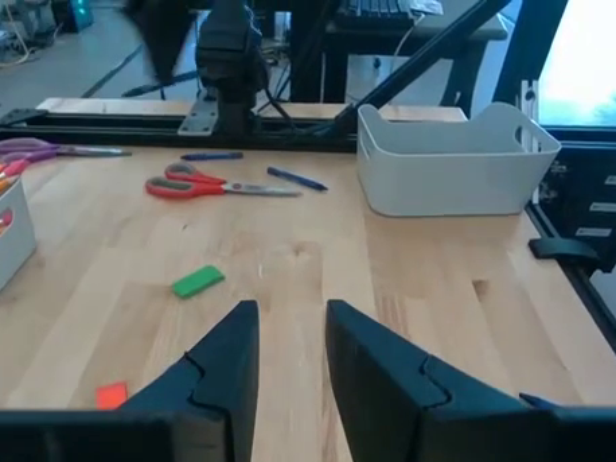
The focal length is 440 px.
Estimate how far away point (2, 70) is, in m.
3.690
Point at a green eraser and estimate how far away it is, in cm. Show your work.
Pixel: (206, 276)
Edges: (175, 293), (218, 271)
Size in the image = √((218 - 175)² + (293 - 271)²) = 48 px
True size ≈ 4.7 cm
Distance from the camera = focal length × true size / size in the image = 440 × 4.7 / 48 = 43.1 cm
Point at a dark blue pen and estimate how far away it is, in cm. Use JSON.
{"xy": [279, 173], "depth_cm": 57.5}
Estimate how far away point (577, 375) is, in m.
0.331
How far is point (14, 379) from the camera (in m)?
0.342
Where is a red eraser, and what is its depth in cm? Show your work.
Pixel: (110, 395)
Edges: (95, 401), (127, 393)
Size in the image = √((127 - 95)² + (401 - 393)²) = 33 px
True size ≈ 2.3 cm
Distance from the camera = focal length × true size / size in the image = 440 × 2.3 / 33 = 30.7 cm
